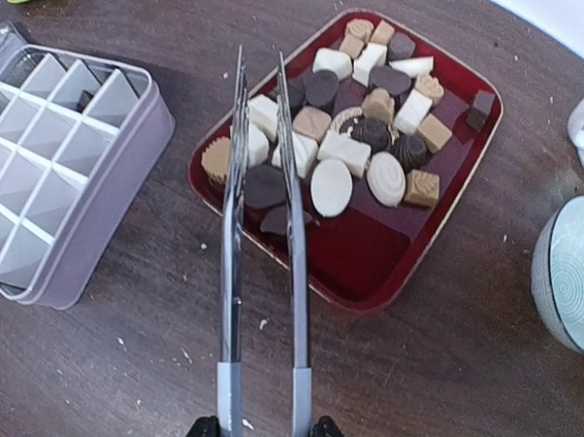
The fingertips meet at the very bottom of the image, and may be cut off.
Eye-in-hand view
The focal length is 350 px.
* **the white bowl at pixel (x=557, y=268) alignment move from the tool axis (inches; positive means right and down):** (7.2, -0.3)
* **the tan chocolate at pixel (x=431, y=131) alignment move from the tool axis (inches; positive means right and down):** (5.0, -2.8)
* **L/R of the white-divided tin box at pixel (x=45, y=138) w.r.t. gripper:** left
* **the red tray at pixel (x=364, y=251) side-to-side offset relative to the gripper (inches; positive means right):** 2.8
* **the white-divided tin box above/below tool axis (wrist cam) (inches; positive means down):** -2.7
